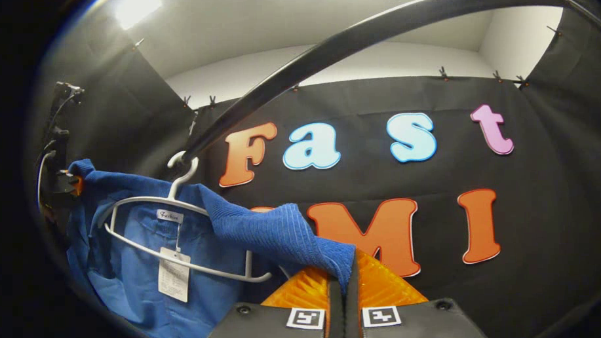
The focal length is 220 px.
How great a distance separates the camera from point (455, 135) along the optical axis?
66.4 centimetres

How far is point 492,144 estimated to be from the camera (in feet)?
1.961

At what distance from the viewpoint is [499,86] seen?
0.697m

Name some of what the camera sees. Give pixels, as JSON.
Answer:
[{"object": "hanger", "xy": [180, 232]}, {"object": "blue garment", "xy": [134, 272]}, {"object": "paper tag", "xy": [174, 276]}, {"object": "rail", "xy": [376, 26]}]

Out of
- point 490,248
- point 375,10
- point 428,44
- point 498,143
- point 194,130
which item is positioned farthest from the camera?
point 428,44

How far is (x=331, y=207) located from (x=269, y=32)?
83.87 inches

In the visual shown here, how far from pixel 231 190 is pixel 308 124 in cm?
46.4

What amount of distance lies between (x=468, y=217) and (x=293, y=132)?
2.596 ft

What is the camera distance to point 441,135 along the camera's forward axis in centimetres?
68.6

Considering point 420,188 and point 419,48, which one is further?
point 419,48

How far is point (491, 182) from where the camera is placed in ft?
1.767

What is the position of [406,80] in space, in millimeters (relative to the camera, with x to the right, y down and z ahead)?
(516, -505, 869)

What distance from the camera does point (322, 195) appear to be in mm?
727

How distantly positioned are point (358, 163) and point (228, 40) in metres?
2.252

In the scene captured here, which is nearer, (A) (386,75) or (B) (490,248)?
(B) (490,248)

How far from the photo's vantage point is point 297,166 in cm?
81.2

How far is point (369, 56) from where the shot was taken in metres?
1.625

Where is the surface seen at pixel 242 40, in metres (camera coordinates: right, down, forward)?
(-0.730, -1.595, 1.892)
